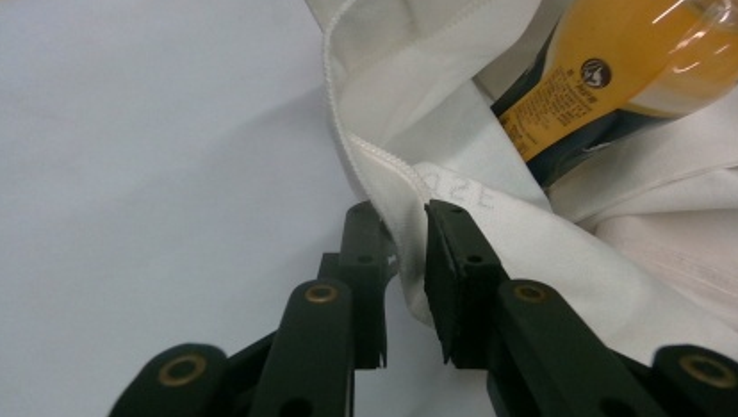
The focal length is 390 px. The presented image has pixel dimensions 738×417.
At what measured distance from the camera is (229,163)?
0.216 metres

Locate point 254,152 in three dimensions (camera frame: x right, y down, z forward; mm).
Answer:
(-66, -32, 221)

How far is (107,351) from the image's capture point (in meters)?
0.181

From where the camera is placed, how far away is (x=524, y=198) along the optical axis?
0.592 feet

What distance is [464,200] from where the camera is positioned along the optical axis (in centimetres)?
15.6

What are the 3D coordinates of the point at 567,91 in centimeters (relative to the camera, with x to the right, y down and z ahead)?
(7.5, -4.4, 14.5)

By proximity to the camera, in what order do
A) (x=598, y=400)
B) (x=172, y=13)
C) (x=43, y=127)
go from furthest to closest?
(x=172, y=13) > (x=43, y=127) > (x=598, y=400)

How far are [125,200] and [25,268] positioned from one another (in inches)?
2.11

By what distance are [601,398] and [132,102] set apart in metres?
0.249

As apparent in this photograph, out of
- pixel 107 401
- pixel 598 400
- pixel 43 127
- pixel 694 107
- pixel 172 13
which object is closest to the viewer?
pixel 598 400

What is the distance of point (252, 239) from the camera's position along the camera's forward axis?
206mm

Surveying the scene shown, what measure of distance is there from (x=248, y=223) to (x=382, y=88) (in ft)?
0.350

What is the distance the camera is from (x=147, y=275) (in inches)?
7.58

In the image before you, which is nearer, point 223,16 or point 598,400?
point 598,400

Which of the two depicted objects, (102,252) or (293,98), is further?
(293,98)

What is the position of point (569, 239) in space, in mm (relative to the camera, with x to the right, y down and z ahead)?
(78, 12, 149)

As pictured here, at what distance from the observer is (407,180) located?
119 millimetres

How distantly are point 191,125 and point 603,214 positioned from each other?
230 millimetres

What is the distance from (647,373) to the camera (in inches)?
2.41

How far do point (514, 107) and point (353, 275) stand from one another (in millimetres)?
138

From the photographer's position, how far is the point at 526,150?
183 millimetres

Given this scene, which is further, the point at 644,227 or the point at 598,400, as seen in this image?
the point at 644,227

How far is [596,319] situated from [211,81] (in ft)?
0.753
